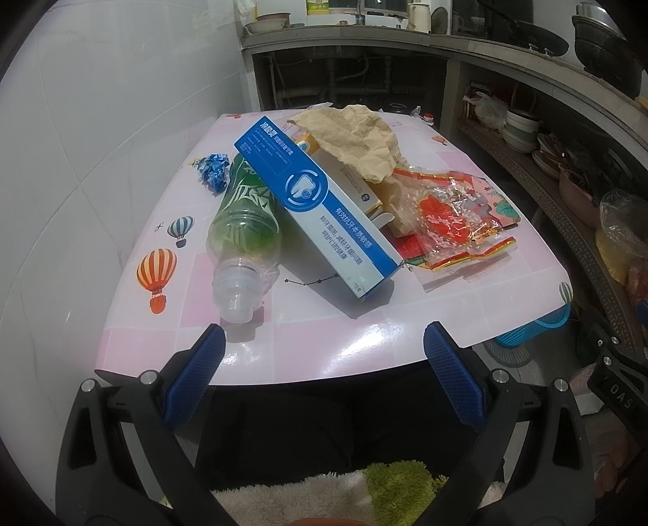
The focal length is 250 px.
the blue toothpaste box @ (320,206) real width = 46 millimeters.
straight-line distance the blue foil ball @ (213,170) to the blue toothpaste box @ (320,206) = 240 millimeters.
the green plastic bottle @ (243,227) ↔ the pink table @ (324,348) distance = 121 millimeters.
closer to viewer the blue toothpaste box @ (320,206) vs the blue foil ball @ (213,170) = The blue toothpaste box.
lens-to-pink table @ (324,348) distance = 191 millimeters.
